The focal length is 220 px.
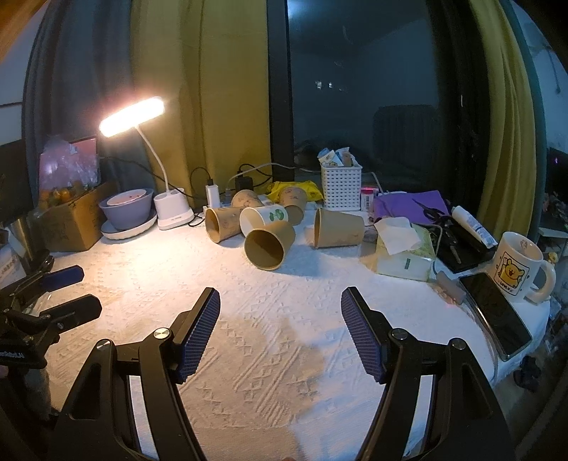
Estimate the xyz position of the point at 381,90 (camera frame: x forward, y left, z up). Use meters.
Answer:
(0.594, -0.357, 0.503)

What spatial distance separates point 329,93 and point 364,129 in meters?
0.169

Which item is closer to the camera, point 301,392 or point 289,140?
point 301,392

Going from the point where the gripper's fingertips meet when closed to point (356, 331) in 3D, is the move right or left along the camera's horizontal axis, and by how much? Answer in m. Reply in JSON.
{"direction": "right", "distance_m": 0.036}

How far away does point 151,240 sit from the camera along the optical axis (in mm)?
457

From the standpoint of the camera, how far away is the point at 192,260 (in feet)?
1.261

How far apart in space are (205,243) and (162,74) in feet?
1.449

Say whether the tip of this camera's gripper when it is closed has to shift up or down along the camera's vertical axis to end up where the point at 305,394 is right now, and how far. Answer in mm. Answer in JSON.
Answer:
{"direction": "down", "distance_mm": 116}

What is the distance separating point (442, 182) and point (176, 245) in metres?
1.132

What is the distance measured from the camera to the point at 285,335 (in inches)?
9.18

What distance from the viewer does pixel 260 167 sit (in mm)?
531

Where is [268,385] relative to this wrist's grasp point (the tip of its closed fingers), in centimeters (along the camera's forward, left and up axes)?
(4.7, 1.3, -11.2)

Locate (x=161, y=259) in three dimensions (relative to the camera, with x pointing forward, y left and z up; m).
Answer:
(0.387, 0.237, -0.052)

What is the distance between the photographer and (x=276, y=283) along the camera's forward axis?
1.055 feet

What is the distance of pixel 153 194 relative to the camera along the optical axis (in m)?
0.556

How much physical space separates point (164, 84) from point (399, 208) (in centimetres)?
65.2

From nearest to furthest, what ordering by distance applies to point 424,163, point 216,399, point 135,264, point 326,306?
point 216,399, point 326,306, point 135,264, point 424,163

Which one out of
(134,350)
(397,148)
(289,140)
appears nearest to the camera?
(134,350)

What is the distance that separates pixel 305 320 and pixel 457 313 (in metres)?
0.215

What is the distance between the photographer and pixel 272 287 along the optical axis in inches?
12.33

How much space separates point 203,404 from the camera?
15.2cm

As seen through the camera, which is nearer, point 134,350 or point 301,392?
point 134,350

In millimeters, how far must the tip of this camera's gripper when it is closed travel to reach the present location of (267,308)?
160

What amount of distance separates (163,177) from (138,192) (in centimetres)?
9.2

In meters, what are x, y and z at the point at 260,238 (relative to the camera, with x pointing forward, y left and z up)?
(0.367, 0.035, -0.010)

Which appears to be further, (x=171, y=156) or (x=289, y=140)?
(x=289, y=140)

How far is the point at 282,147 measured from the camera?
1.983ft
